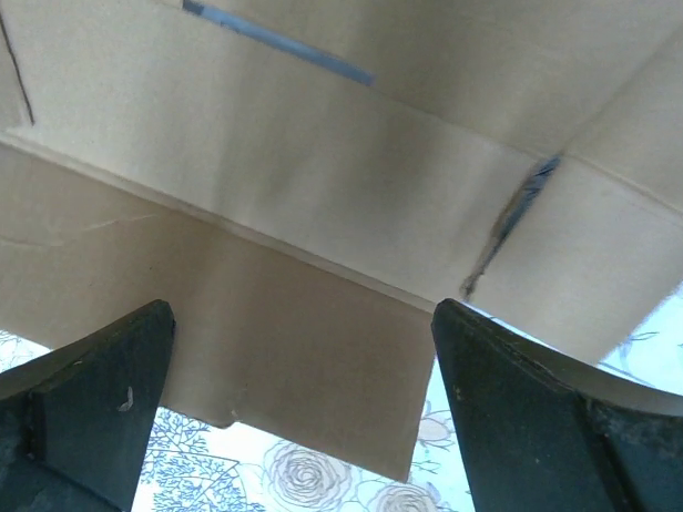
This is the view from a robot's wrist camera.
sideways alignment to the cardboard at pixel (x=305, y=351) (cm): right: 0.1
